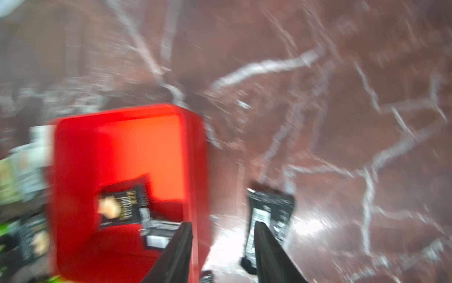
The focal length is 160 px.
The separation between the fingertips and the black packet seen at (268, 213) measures 0.101 m.
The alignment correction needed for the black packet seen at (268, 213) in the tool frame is 0.051 m right and 0.060 m down.
